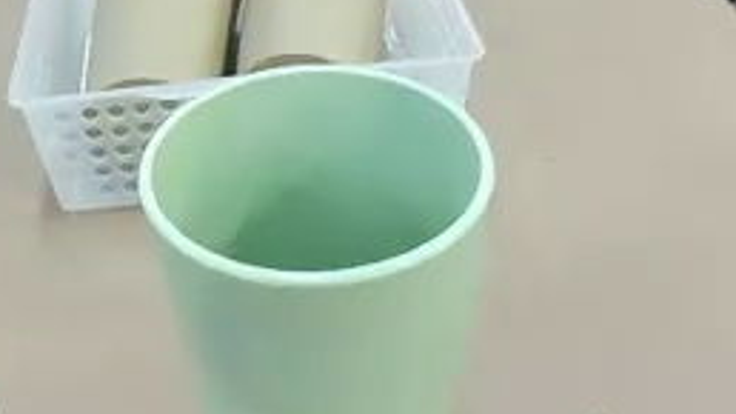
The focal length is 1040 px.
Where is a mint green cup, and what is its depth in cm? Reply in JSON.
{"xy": [318, 198], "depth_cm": 30.4}
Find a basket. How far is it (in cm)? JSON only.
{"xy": [95, 135], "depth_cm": 45.2}
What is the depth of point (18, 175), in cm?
51.6
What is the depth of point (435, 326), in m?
0.244
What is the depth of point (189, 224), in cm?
28.1
